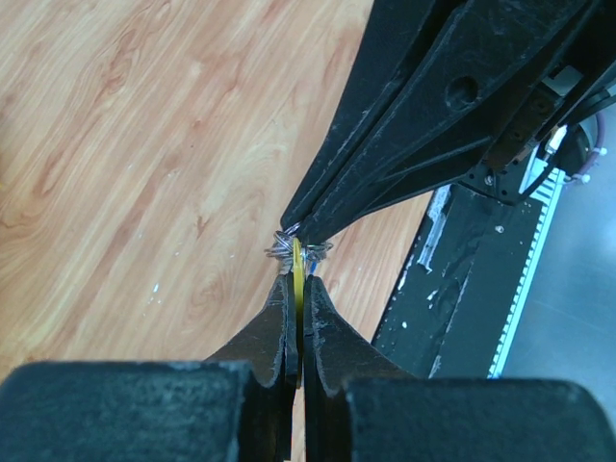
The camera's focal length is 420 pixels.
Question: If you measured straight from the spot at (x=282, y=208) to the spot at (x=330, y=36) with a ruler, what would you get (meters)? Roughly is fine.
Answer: About 0.22 m.

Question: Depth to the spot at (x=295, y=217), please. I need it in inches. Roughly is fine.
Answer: About 6 in.

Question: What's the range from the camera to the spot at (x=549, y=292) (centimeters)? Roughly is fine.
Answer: About 44 cm.

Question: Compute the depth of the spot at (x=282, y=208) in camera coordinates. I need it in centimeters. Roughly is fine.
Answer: About 43 cm.

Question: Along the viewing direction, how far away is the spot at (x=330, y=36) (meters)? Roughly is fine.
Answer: About 0.49 m.

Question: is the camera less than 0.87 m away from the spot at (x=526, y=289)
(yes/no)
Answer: Yes.

